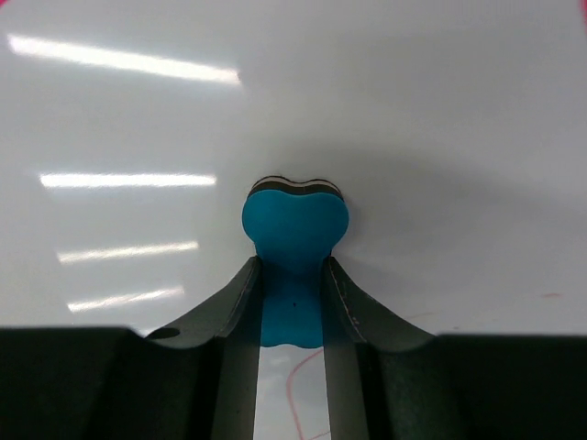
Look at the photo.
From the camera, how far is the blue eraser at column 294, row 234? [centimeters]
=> 13.3 centimeters
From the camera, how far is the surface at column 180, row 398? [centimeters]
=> 5.0 centimeters
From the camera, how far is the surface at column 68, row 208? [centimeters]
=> 15.4 centimeters
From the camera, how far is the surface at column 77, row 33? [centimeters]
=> 13.1 centimeters
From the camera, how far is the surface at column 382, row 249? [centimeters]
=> 16.5 centimeters
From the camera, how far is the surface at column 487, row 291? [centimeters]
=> 17.5 centimeters
